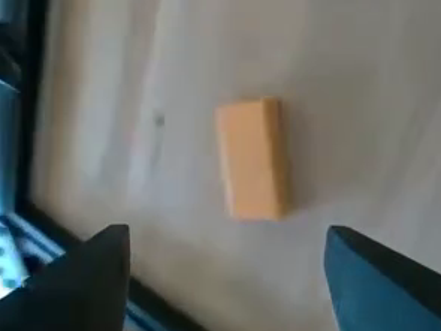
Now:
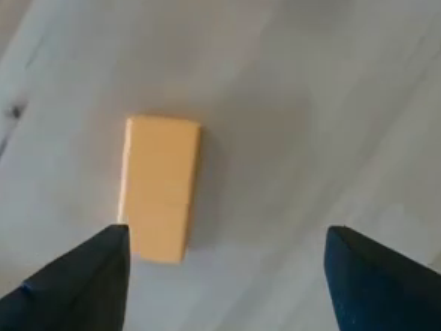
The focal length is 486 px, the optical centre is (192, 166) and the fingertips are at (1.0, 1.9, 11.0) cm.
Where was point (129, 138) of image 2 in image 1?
[221, 123]
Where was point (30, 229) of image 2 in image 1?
[184, 207]
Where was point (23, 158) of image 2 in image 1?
[170, 153]
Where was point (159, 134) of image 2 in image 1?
[240, 115]
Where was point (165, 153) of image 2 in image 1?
[246, 130]
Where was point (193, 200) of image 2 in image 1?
[284, 162]
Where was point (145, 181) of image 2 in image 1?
[238, 154]
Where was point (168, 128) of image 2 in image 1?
[245, 109]
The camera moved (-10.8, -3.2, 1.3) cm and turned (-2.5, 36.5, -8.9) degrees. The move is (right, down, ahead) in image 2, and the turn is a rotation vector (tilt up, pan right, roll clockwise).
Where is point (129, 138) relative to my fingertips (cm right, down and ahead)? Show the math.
In image 1: (221, 123)
Lens distortion: small
Without the rotation = (221, 123) rotated by (2.5, -36.5, 8.9) degrees = (-113, 69)
Parallax in x = -113 - 129 = -242 px
Pixels from centre = -113 - 192 = -305 px
Depth = (focal length * move right - pixels from centre * move ahead) / parallax = (486 * (-10.8) - (-305) * 1.3) / (-242) = (-5248.8 - (-396.5)) / (-242) = -4852.3 / (-242) = 20.1 cm
Right of the camera = (x - centre x) * depth / focal length = (129 - 192) * 20.1 / 486 = -2.6 cm
Down from the camera = (y - centre y) * depth / focal length = (138 - 166) * 20.1 / 486 = -1.2 cm
Offset = (right, down, depth) - fingertips = (-2.6, -1.2, 20.1) - (1.0, 1.9, 11.0) = (-3.6, -3.1, 9.1) cm
Would closing now pinch that exact spot? no
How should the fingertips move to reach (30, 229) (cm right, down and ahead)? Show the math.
In image 1: (184, 207)
Lens distortion: small
Without the rotation = (184, 207) rotated by (2.5, -36.5, 8.9) degrees = (-185, 162)
Parallax in x = -185 - 30 = -215 px
Pixels from centre = -185 - 192 = -377 px
Depth = (focal length * move right - pixels from centre * move ahead) / parallax = (486 * (-10.8) - (-377) * 1.3) / (-215) = (-5248.8 - (-490.1)) / (-215) = -4758.7 / (-215) = 22.1 cm
Right of the camera = (x - centre x) * depth / focal length = (30 - 192) * 22.1 / 486 = -7.4 cm
Down from the camera = (y - centre y) * depth / focal length = (229 - 166) * 22.1 / 486 = 2.9 cm
Offset = (right, down, depth) - fingertips = (-7.4, 2.9, 22.1) - (1.0, 1.9, 11.0) = (-8.4, 1.0, 11.1) cm
Would closing now pinch that exact spot? no
